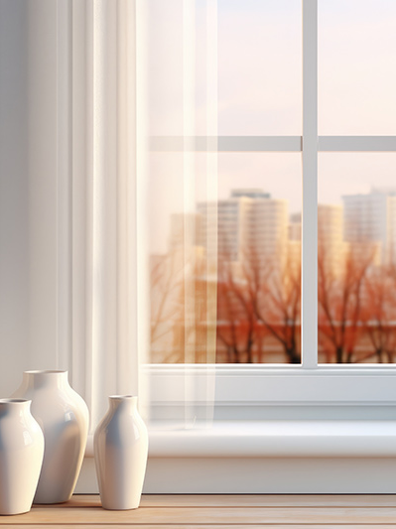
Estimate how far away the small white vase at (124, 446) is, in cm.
115.9
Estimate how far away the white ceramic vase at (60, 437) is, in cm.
119.8
